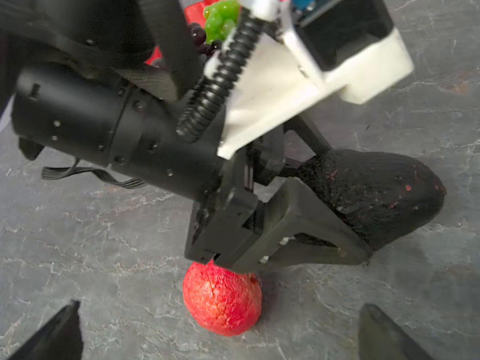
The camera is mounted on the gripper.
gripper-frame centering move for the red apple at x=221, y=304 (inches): 0.2 right, 3.5 down
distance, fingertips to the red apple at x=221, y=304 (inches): 4.5
